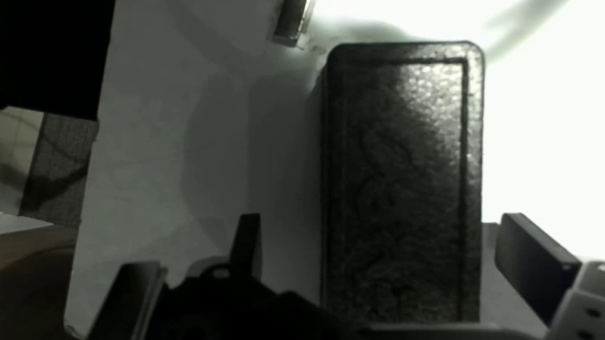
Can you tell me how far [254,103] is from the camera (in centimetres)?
17.5

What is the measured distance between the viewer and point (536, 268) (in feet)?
0.440

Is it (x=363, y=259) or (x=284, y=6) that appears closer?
(x=363, y=259)

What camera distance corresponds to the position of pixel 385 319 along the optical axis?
141mm

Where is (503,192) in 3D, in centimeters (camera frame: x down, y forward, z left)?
(0.9, 16.7, -7.7)

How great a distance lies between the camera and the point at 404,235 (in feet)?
0.463

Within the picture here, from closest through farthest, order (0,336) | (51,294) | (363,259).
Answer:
(363,259) < (0,336) < (51,294)

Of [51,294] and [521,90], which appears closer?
[521,90]

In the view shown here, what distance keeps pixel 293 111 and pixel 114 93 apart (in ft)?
0.242

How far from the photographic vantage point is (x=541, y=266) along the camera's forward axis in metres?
0.132

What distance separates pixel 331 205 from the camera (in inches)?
5.65

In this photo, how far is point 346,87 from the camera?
0.144 meters

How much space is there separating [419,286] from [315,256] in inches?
1.77

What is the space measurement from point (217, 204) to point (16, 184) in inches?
40.69

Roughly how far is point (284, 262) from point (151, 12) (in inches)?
4.51

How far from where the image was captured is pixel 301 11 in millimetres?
174

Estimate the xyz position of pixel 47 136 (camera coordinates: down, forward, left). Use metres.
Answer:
(-0.076, 1.019, 0.591)

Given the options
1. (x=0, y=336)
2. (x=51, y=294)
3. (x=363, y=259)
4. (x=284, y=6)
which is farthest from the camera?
(x=51, y=294)

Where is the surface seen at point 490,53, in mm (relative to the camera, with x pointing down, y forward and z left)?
(-44, 169, -72)

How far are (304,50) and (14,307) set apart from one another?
553 mm

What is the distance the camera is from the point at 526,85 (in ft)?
0.548

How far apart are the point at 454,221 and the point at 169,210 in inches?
4.29

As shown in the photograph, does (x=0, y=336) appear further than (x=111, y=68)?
Yes
